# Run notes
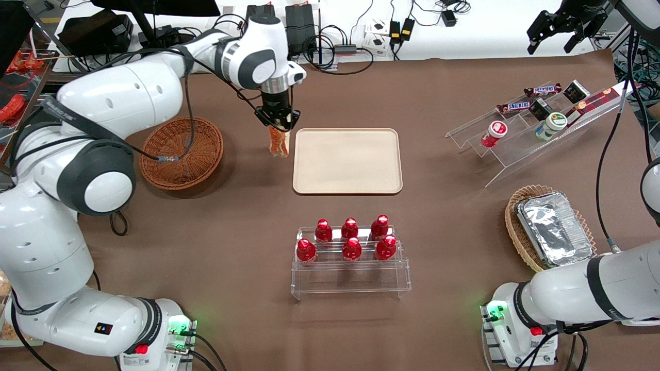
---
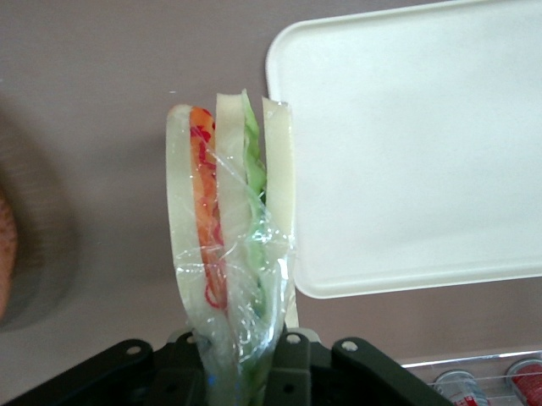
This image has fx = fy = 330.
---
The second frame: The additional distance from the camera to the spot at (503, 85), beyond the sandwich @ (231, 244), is 0.18 m.
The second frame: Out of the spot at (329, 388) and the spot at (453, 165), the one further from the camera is the spot at (453, 165).
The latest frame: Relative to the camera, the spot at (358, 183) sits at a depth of 0.32 m.
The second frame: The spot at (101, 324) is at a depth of 0.38 m.
